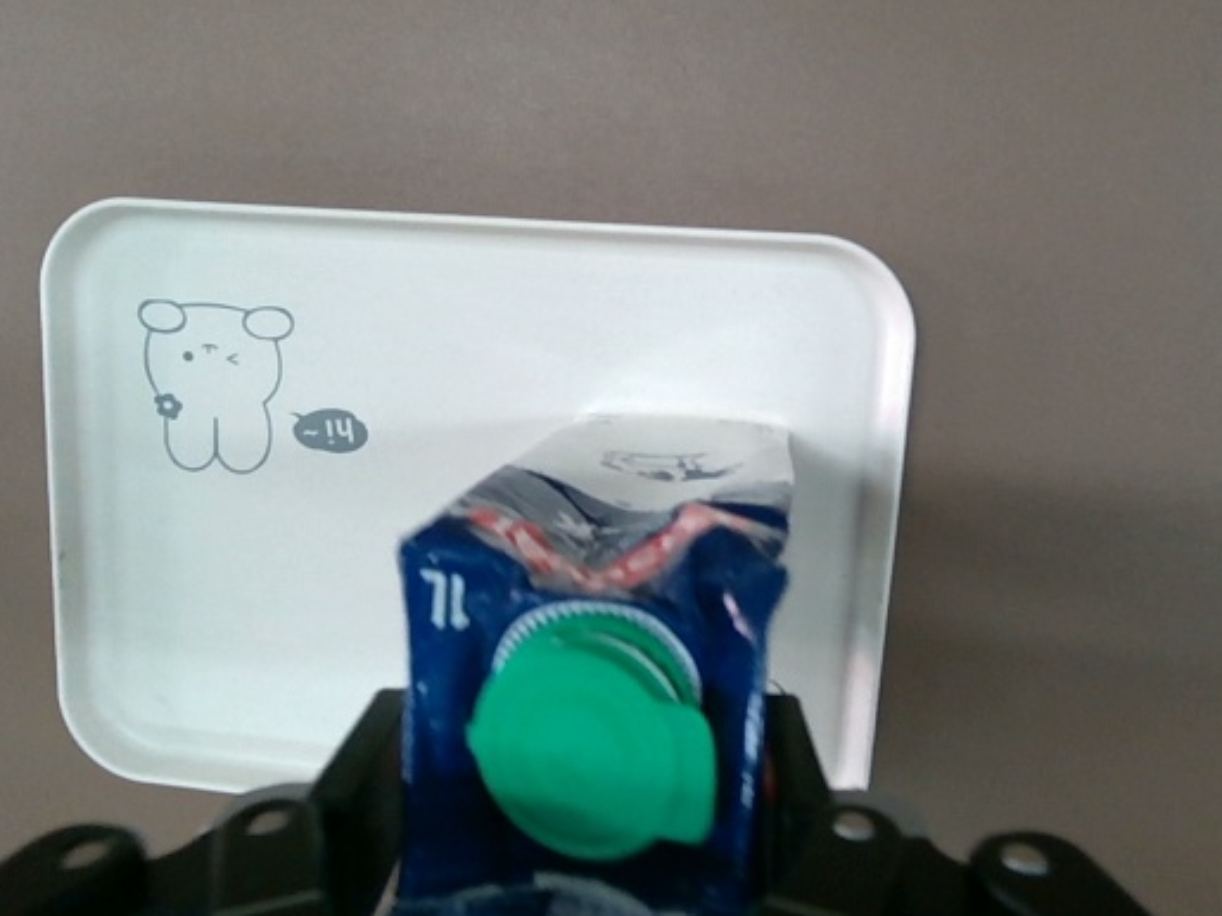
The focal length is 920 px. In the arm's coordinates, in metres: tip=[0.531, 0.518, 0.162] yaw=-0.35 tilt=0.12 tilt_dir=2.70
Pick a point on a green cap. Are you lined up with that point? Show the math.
Green cap: at (592, 748)
Going straight down, the gripper lands at: (593, 741)
Offset right in the image ≈ 0.007 m
Offset up in the image ≈ 0.019 m
Image right, in the arm's axes = (cos(yaw), sin(yaw)) = (cos(-0.35), sin(-0.35)) = (0.939, -0.343)
Image up, in the arm's axes = (-sin(yaw), cos(yaw)) = (0.343, 0.939)
Move = offset right × image right + offset up × image up = 0.007 × (0.939, -0.343) + 0.019 × (0.343, 0.939) = (0.013, 0.015) m
New position = tip + move = (0.531, 0.518) + (0.013, 0.015) = (0.544, 0.533) m
Distance to move = √(0.013² + 0.015²) = 0.01985 m
Lined up (within 0.02 m)? 0.01985 < 0.02, so yes
